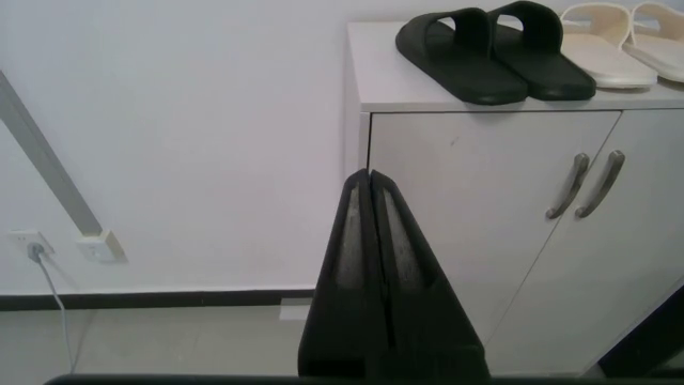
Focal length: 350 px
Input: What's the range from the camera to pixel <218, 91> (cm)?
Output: About 51.0 cm.
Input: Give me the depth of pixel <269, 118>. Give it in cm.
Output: That's 53.9 cm.
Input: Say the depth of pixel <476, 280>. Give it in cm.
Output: Somewhere near 43.6 cm.
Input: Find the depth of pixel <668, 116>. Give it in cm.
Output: Depth: 29.4 cm.
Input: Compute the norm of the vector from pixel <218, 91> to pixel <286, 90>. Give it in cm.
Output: Roughly 10.0 cm in a straight line.
